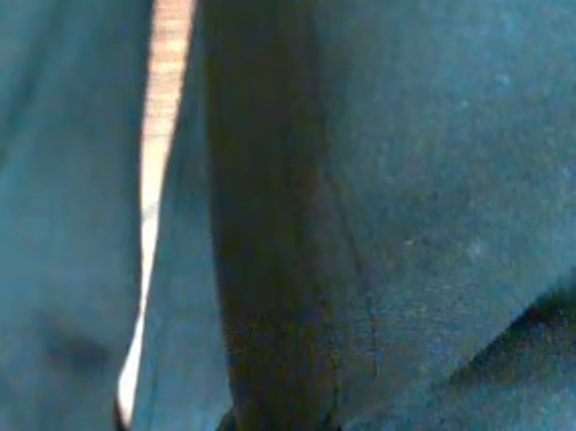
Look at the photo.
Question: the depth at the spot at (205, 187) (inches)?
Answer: Approx. 7.1in

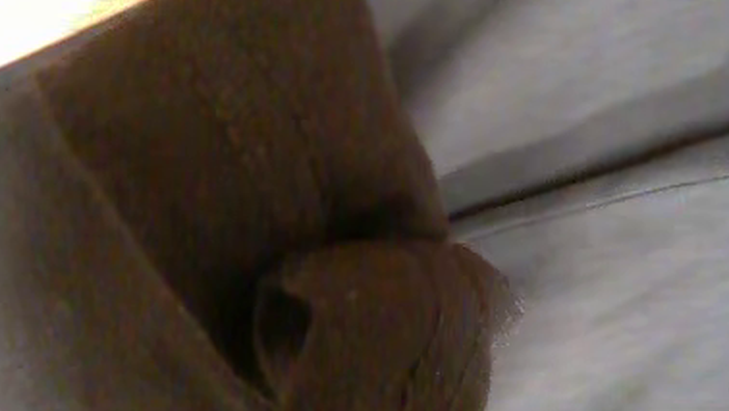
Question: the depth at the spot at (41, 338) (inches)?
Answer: Approx. 7.1in

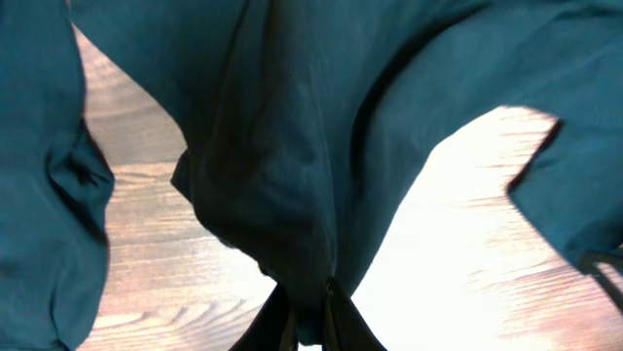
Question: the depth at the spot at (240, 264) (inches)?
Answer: Approx. 12.3in

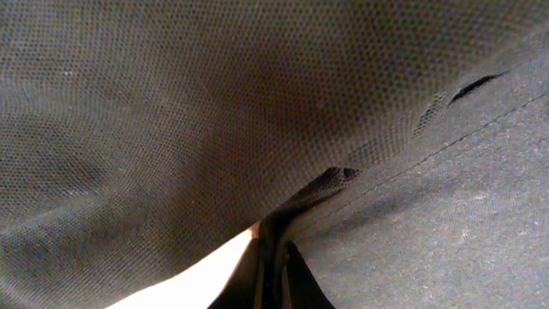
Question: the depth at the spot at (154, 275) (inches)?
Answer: Approx. 3.0in

